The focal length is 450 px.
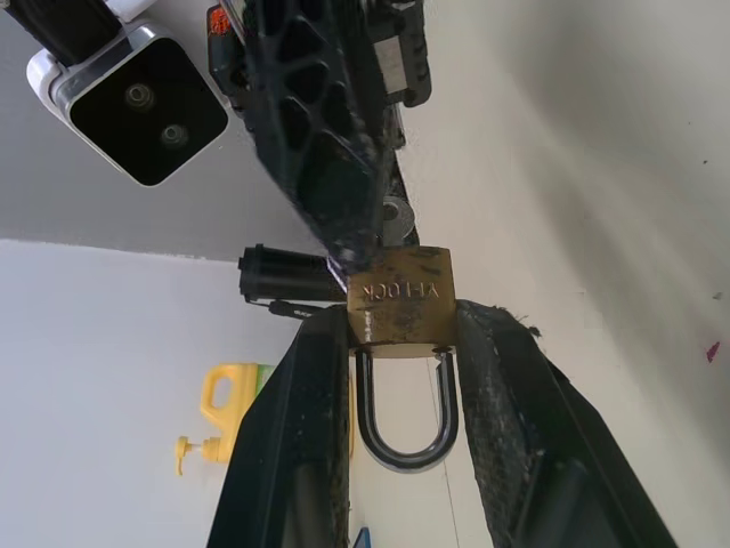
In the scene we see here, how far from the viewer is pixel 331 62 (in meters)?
0.076

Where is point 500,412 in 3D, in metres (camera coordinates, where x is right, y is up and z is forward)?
(0.020, -0.020, 0.067)

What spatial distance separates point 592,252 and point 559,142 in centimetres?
6.1

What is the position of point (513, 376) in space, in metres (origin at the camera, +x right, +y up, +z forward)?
(0.023, -0.015, 0.068)

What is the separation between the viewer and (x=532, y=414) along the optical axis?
2.45 inches

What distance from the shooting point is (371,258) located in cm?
9.4

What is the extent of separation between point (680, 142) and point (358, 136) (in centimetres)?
12.8

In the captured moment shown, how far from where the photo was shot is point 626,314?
16.6cm

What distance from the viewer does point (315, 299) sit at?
0.599 m

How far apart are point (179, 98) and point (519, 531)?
15.2 centimetres

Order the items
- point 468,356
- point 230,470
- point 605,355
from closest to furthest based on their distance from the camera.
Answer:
1. point 230,470
2. point 468,356
3. point 605,355

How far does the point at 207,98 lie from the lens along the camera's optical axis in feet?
0.495

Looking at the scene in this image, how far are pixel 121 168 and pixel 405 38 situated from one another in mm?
99

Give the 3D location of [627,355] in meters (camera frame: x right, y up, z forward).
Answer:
(0.098, -0.029, 0.165)

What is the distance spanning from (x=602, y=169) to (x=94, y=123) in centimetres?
18.5

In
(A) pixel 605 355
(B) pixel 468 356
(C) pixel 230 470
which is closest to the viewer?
(C) pixel 230 470

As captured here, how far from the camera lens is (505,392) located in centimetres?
6.6

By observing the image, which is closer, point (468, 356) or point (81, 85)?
point (468, 356)

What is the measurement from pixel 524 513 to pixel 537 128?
0.214 m

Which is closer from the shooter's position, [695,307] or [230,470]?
[230,470]

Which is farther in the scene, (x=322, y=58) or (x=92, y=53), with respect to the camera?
(x=92, y=53)

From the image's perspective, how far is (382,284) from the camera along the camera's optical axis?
3.83 inches

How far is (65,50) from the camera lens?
126mm
